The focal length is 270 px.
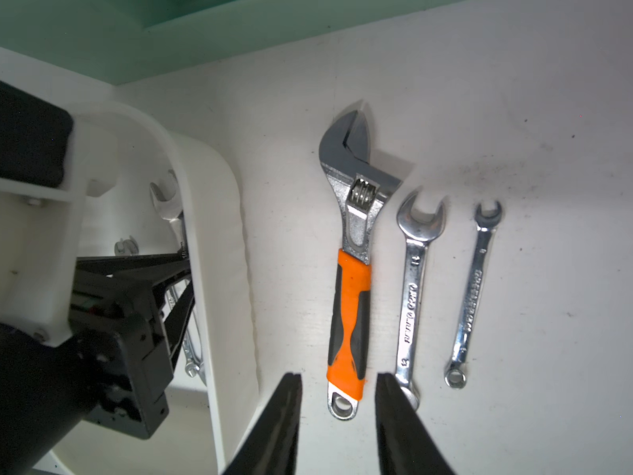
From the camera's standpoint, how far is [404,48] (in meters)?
0.154

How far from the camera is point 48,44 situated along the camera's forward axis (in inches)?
6.38

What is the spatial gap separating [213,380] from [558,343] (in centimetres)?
21.0

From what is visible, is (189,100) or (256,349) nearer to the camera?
(189,100)

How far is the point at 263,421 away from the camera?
0.236ft

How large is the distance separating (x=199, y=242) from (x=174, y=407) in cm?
18.9

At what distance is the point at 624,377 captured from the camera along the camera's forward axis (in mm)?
150

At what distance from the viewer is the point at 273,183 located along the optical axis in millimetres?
191

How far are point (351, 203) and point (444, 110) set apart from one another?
74mm

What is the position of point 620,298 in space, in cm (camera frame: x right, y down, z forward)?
(17.6, 3.3, 14.3)

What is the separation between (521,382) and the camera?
167 mm

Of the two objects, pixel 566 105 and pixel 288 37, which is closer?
pixel 566 105

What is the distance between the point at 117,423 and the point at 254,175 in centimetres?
15.0

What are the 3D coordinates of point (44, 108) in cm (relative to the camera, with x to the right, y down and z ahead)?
(-10.1, -4.5, 10.4)

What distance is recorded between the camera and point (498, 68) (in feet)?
0.466

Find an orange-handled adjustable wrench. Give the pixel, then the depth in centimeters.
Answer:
(351, 304), 17.7 centimeters

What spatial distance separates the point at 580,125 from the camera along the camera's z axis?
0.445ft

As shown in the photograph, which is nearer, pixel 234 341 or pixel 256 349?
pixel 234 341
